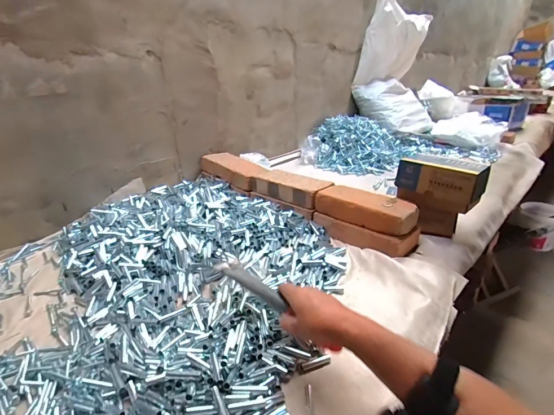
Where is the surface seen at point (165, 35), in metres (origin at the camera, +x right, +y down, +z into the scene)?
(-0.315, -0.487, 0.908)

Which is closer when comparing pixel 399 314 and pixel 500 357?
pixel 399 314

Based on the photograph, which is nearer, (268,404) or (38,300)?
(268,404)

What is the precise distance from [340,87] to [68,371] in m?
1.616

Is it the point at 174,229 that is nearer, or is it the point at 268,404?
the point at 268,404

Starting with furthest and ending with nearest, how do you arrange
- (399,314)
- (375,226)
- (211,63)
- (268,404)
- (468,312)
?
(468,312)
(211,63)
(375,226)
(399,314)
(268,404)

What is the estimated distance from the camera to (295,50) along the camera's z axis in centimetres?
130.0

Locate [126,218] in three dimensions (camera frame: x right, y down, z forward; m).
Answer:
(-0.396, 0.029, 0.841)

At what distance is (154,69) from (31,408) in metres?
0.829

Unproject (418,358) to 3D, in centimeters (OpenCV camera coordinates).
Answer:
(14.4, 15.4, 32.8)

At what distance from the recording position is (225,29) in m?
1.036

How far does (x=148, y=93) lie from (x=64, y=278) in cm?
54.9

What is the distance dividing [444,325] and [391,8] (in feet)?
4.922

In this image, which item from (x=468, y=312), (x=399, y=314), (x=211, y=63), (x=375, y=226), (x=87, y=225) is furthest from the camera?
(x=468, y=312)

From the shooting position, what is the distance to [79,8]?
2.419 feet

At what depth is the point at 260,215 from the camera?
83.3 cm

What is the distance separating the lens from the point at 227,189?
3.309ft

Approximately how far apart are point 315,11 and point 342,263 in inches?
44.39

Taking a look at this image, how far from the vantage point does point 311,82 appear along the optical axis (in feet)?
4.780

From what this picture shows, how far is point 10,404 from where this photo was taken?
41.4 centimetres

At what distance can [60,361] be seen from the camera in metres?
0.467

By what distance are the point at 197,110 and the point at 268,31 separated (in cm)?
42.8

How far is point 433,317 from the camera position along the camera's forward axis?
1.793 ft
